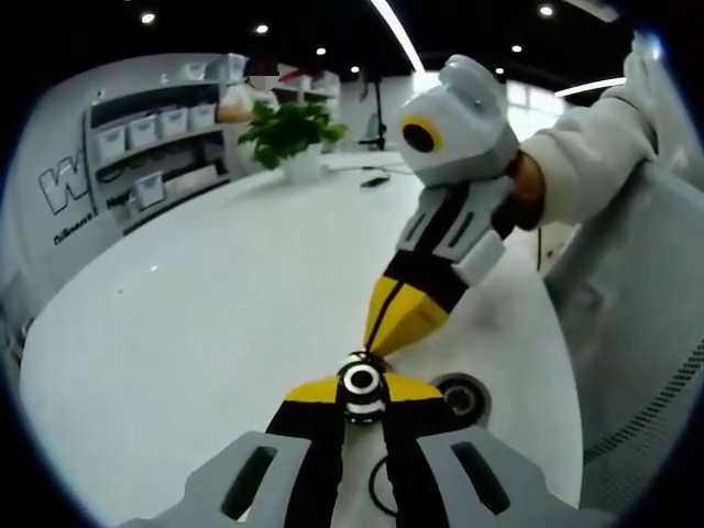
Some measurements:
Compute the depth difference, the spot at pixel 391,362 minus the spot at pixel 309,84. -2.532 meters
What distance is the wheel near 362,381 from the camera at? 0.119 meters
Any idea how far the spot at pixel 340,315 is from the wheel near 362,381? 0.085 meters
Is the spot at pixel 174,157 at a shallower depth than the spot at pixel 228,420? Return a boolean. False
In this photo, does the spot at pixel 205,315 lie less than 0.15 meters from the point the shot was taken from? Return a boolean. False
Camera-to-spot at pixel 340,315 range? 0.198 meters
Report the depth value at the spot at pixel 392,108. 4.020 meters
